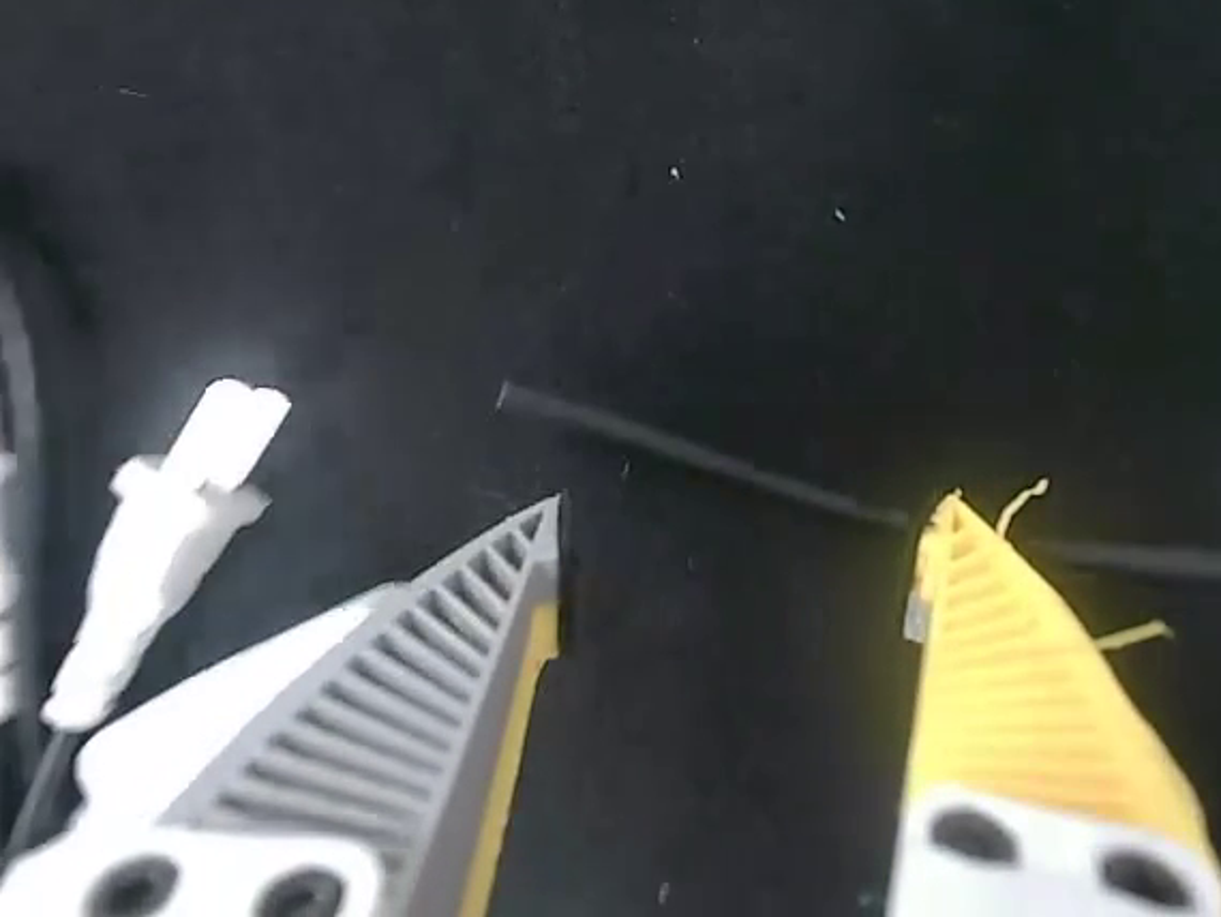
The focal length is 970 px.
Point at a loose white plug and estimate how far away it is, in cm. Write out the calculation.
Location: (159, 532)
Opposite edges: (62, 661), (269, 387)
Span in pixels = √((269 − 62)² + (661 − 387)²) = 343 px
True span ≈ 5.2 cm
Depth = focal length × true span ÷ span in pixels = 970 × 5.2 ÷ 343 = 14.7 cm
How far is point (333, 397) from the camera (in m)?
0.161
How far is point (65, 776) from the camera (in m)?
0.142
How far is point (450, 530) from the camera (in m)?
0.160
